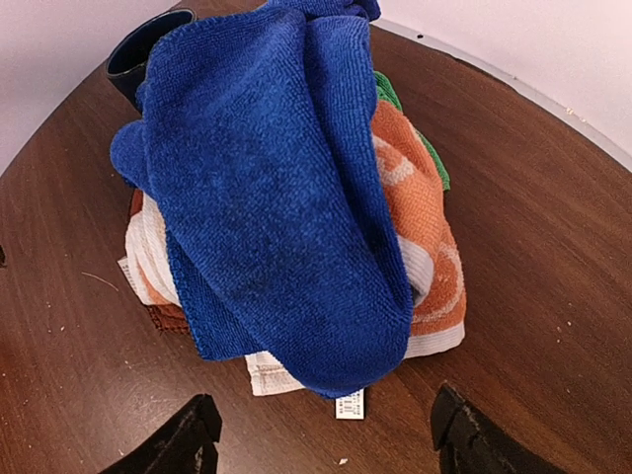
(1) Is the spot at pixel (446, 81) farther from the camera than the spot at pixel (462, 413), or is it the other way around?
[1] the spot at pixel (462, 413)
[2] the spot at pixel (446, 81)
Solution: [2]
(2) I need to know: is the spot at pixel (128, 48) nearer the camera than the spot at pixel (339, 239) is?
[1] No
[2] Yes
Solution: [1]
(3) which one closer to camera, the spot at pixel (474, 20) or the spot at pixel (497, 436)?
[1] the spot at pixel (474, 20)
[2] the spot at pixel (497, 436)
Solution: [2]
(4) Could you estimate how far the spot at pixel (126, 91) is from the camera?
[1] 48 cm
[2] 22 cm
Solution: [2]
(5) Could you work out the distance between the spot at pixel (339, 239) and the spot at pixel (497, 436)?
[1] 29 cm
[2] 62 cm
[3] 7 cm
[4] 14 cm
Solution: [3]
